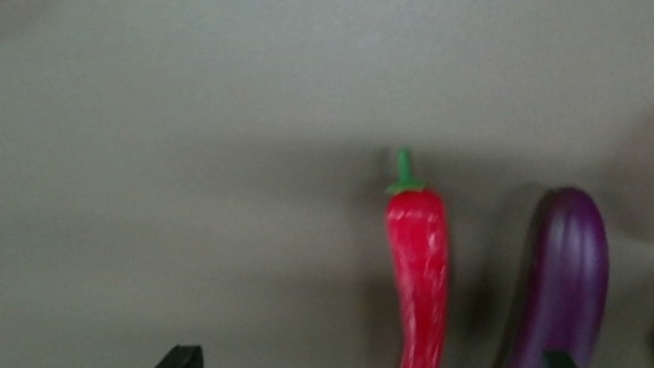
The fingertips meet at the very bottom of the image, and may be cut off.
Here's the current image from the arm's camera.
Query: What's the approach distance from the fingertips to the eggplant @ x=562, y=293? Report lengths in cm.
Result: 10.6
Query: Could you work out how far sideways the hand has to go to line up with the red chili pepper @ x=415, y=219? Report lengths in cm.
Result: right by 1.3
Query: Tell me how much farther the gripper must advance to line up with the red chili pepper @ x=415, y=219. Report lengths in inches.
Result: 4.6
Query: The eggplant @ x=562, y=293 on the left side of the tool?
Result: No.
